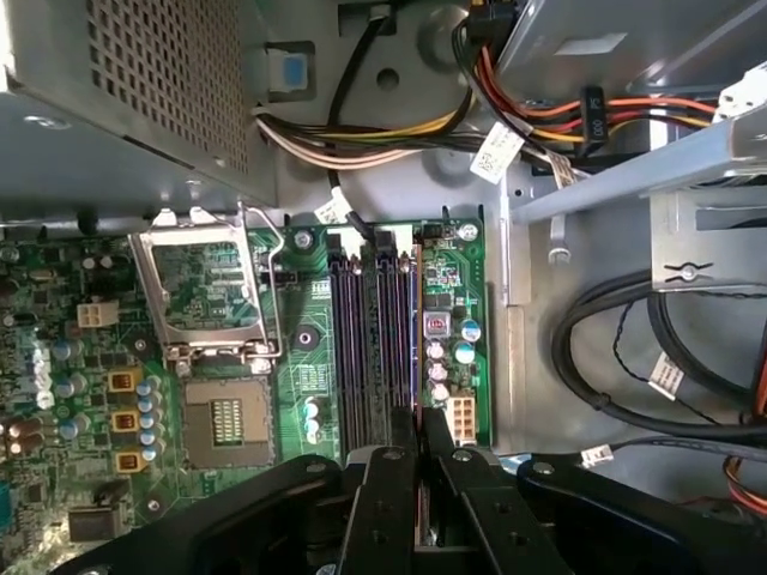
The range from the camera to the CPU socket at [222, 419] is 21.2 cm.
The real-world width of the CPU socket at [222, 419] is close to 3.9 cm.
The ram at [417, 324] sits 20.0 cm from the camera.
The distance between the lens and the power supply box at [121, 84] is 9.2 cm.
